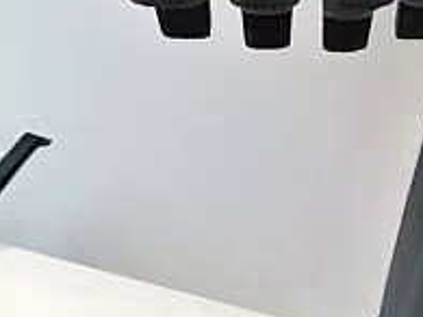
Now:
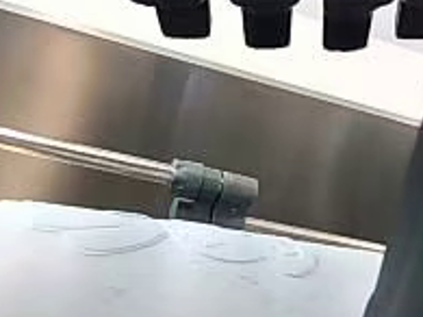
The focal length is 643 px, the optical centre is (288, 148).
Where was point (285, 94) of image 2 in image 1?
out of view
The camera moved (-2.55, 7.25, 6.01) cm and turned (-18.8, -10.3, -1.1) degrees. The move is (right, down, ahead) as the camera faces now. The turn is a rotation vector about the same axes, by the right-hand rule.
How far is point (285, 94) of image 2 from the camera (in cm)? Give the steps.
In image 1: out of view, so can't triangulate
Depth by eye: about 39.7 cm
